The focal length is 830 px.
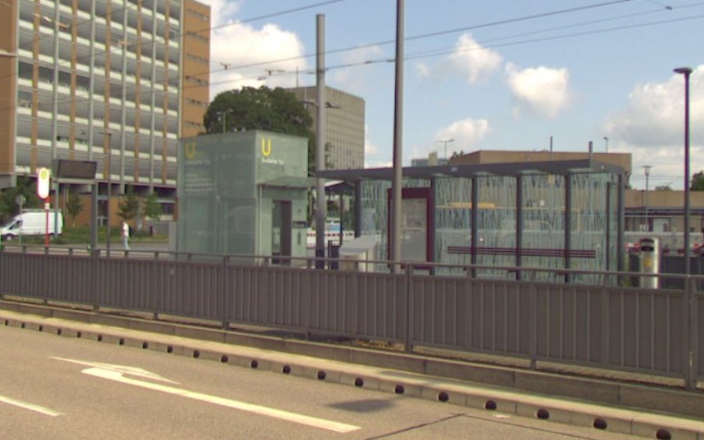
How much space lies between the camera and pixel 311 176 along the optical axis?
25389 mm

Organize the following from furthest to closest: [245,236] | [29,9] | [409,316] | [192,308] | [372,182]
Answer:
[245,236] → [372,182] → [29,9] → [192,308] → [409,316]

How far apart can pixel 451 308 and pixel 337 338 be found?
150 cm

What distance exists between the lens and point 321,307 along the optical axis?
9.62m

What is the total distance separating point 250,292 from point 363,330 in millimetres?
1801

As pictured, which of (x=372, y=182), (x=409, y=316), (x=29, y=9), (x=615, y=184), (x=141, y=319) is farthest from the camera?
(x=372, y=182)

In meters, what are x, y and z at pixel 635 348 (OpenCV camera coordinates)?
(2.45, 1.08, 7.38)

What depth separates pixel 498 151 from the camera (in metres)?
66.4

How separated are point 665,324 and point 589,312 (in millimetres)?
648

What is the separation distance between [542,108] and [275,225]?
1744 cm

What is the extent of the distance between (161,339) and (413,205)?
1172 cm

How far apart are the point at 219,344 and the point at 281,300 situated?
3.70 ft

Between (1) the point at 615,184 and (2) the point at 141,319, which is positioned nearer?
(2) the point at 141,319

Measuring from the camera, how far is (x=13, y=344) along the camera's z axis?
432 inches

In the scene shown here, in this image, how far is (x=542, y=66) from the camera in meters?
8.14

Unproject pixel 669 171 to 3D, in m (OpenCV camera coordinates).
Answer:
(6.65, -0.99, 17.82)

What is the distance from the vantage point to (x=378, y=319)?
29.9 feet

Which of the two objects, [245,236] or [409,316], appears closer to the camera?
[409,316]

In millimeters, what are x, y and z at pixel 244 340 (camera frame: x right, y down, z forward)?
(-1324, 1441, 10162)

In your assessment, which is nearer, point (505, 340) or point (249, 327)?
point (505, 340)

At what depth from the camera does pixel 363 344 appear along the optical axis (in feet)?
31.8

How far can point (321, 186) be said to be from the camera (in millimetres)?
25503

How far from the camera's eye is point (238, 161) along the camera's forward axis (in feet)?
85.3
